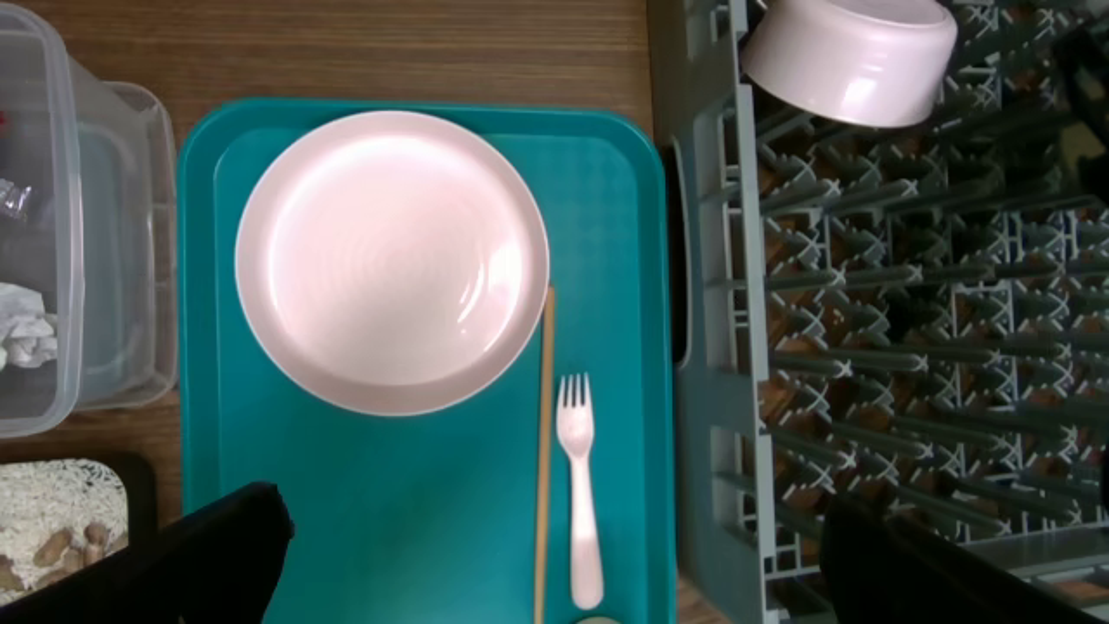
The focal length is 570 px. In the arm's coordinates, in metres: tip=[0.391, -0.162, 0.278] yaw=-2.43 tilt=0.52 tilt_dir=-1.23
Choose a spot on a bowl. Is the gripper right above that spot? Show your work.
Bowl: at (394, 253)
Spot straight below the gripper: (467, 377)
Offset right in the image: about -0.047 m
Offset up in the image: about 0.079 m
Image right, in the arm's axes = (cos(yaw), sin(yaw)) = (cos(-2.43), sin(-2.43)) = (-0.757, -0.653)
Image up, in the arm's axes = (-sin(yaw), cos(yaw)) = (0.653, -0.757)
Move = offset right * image right + offset up * image up = -0.047 * (-0.757, -0.653) + 0.079 * (0.653, -0.757) = (0.087, -0.029) m
New position = tip + move = (0.391, -0.162) + (0.087, -0.029) = (0.478, -0.191) m
Distance to move = sqrt(0.087^2 + (-0.029)^2) = 0.092 m
Lined up (within 0.02 m)? 0.092 >= 0.02, so no
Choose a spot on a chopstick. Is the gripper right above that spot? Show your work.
Chopstick: at (548, 305)
Spot straight below the gripper: (467, 377)
Offset right in the image: about 0.053 m
Offset up in the image: about 0.047 m
Image right, in the arm's axes = (cos(yaw), sin(yaw)) = (cos(-2.43), sin(-2.43)) = (-0.757, -0.653)
Image up, in the arm's axes = (-sin(yaw), cos(yaw)) = (0.653, -0.757)
Move = offset right * image right + offset up * image up = 0.053 * (-0.757, -0.653) + 0.047 * (0.653, -0.757) = (-0.009, -0.070) m
New position = tip + move = (0.391, -0.162) + (-0.009, -0.070) = (0.382, -0.232) m
Distance to move = sqrt((-0.009)^2 + (-0.070)^2) = 0.071 m
Lined up (within 0.02 m)? 0.071 >= 0.02, so no
